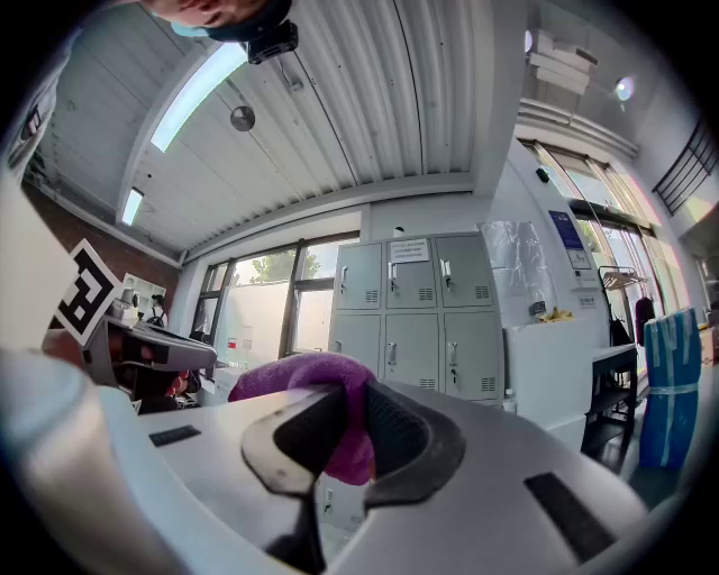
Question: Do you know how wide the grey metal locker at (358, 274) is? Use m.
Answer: 0.260 meters

